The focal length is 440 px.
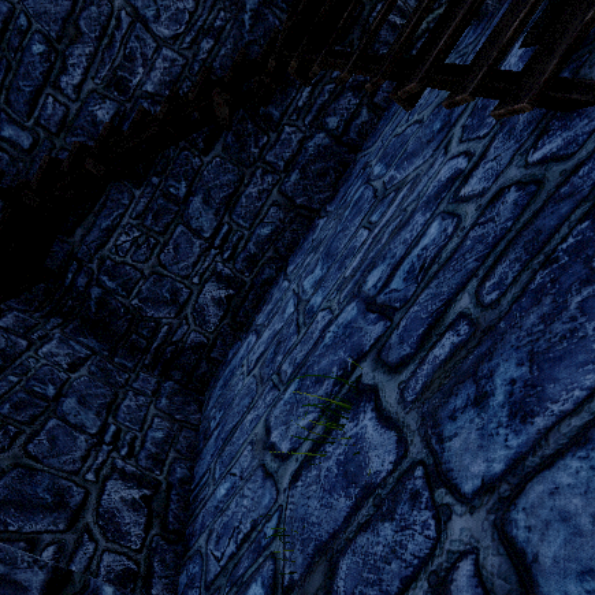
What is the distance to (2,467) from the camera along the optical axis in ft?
11.8

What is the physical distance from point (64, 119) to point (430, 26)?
196 inches

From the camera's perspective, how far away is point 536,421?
1.58 meters

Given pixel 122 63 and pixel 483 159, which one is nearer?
pixel 483 159

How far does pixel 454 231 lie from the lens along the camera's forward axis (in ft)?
9.66

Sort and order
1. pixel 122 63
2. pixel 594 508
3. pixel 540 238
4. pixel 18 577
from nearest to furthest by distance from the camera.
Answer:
pixel 594 508
pixel 18 577
pixel 540 238
pixel 122 63

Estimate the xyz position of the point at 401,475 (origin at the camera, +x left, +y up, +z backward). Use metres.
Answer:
(-0.49, -0.84, -2.00)

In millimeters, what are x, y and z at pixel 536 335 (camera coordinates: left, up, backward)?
(-969, -166, -1830)

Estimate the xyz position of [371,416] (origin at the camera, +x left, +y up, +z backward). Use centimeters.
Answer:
(-43, -70, -251)

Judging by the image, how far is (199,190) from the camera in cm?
684

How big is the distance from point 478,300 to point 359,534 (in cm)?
131

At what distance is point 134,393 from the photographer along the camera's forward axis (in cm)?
600

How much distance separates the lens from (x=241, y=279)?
7231mm

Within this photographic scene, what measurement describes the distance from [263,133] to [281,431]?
4.80 meters

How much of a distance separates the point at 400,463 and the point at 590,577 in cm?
97

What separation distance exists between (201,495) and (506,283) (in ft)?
12.1

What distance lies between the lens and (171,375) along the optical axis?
23.3ft

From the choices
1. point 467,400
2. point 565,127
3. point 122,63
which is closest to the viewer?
point 467,400

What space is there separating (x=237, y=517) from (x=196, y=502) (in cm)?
134

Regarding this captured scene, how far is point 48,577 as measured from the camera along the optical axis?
1410mm

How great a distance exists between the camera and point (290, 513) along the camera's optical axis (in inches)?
104

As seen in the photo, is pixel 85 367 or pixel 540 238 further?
pixel 85 367

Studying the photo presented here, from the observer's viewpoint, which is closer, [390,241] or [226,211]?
[390,241]
